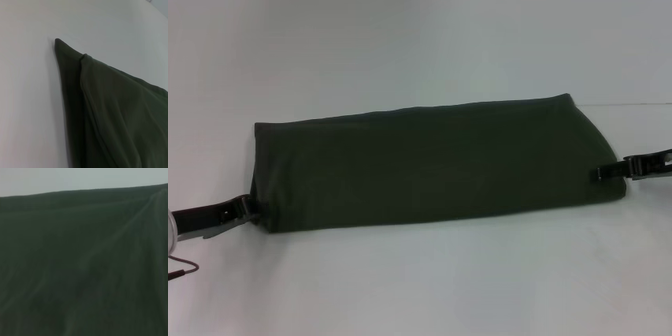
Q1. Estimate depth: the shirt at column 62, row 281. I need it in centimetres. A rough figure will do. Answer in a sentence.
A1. Relative to the camera, the shirt at column 62, row 281 sits at a depth of 30cm.

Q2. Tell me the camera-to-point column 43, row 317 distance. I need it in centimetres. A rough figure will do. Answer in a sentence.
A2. Point column 43, row 317 is at a depth of 28cm.

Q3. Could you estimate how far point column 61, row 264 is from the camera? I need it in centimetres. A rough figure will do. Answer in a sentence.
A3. The estimated depth of point column 61, row 264 from the camera is 31cm.

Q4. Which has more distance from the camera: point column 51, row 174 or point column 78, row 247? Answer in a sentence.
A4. Between point column 51, row 174 and point column 78, row 247, the one that lies farther from the camera is point column 51, row 174.

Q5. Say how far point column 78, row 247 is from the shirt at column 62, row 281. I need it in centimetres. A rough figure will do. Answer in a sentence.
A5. The straight-line distance between point column 78, row 247 and the shirt at column 62, row 281 is 4cm.

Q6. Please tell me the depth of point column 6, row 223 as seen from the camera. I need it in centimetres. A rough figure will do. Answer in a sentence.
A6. The camera is separated from point column 6, row 223 by 37cm.

